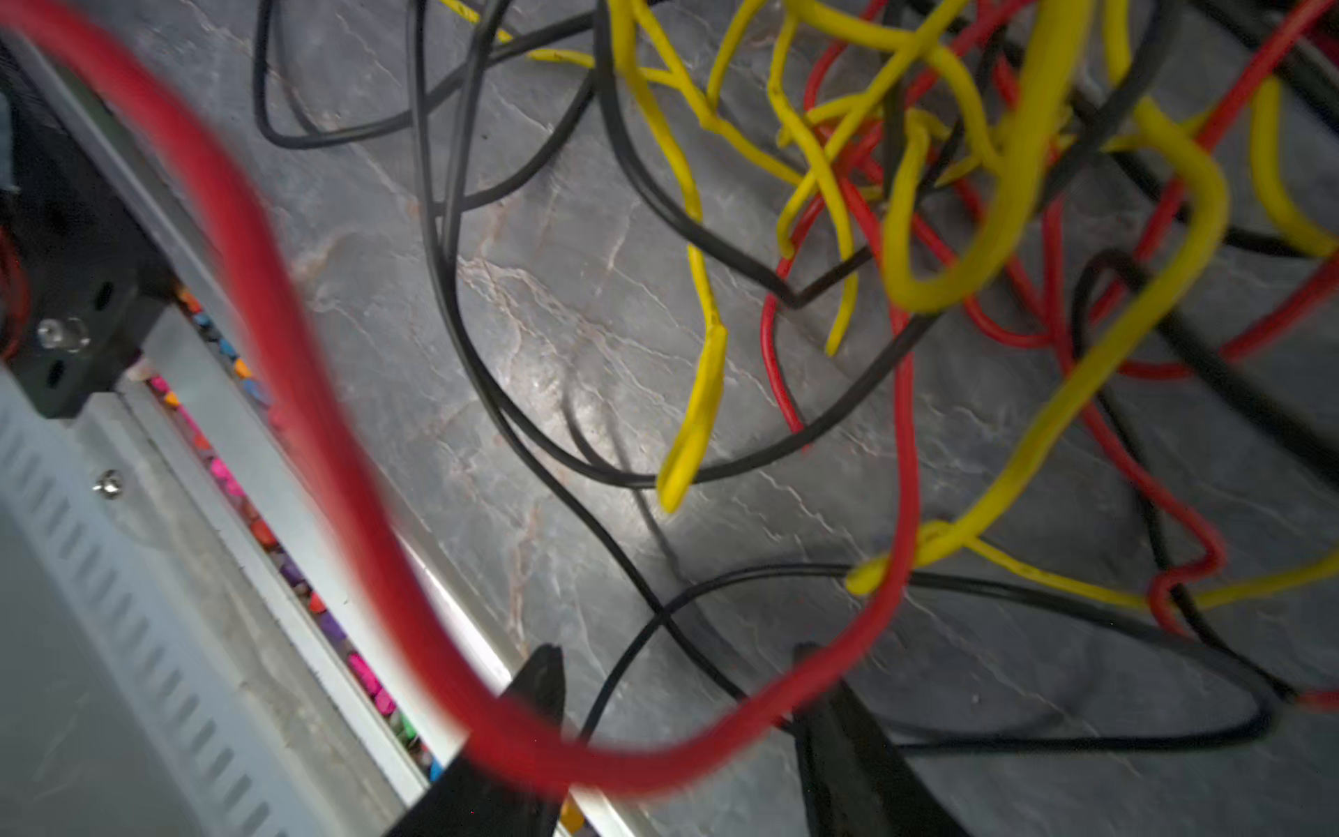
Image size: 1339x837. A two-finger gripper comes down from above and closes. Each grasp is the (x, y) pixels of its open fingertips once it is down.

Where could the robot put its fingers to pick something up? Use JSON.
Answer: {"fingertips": [[886, 463], [898, 587]]}

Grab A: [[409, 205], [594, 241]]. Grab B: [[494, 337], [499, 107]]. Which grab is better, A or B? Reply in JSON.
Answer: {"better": "A", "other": "slips"}

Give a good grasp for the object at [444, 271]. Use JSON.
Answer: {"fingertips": [[418, 226], [588, 236]]}

